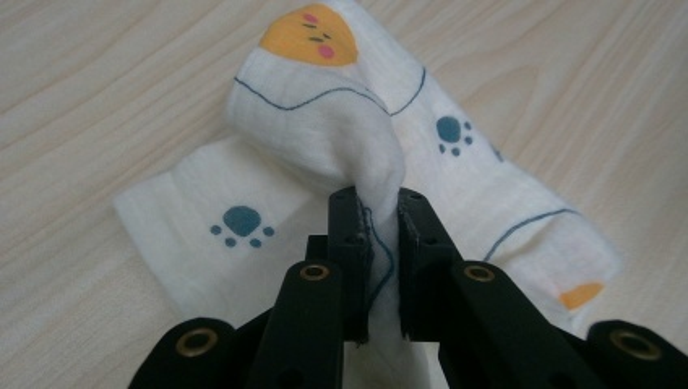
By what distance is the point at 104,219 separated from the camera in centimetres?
12.0

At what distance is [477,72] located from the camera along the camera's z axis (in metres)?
0.15

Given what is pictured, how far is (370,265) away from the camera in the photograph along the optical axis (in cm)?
8.9

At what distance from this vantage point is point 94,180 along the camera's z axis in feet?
0.41

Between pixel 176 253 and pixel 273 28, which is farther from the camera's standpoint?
pixel 273 28

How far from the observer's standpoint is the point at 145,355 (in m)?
0.11

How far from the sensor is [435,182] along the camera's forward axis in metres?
0.10

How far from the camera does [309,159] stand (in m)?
0.10

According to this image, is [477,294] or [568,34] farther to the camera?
[568,34]

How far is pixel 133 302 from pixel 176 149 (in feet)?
0.18

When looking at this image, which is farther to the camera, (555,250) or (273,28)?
(273,28)

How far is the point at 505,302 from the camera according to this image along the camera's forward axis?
0.202 feet

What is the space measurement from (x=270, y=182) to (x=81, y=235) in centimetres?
7.0

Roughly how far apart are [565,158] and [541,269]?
68 mm

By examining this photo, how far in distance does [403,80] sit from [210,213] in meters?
0.08

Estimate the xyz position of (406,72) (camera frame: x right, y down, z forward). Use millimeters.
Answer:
(22, -42, 121)

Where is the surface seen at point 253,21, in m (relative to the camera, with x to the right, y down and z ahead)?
(-0.038, -0.074, 0.150)

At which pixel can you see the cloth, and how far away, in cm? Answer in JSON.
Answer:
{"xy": [325, 128], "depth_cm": 9.8}
